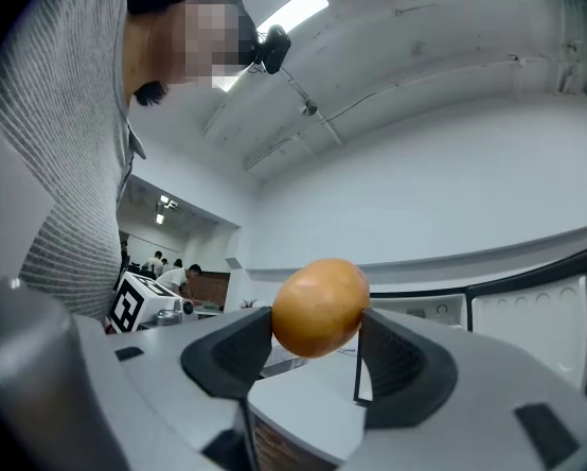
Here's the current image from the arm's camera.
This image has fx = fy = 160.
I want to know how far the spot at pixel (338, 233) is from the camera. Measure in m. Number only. 1.68
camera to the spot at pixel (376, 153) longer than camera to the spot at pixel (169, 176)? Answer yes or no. No
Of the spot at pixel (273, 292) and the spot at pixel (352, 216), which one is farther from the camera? spot at pixel (273, 292)
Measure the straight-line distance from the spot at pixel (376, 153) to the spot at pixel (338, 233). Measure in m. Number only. 1.14
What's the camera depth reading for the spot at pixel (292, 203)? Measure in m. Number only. 2.46
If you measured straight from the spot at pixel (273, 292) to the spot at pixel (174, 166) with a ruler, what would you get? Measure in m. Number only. 2.44
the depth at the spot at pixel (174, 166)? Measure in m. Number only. 2.12
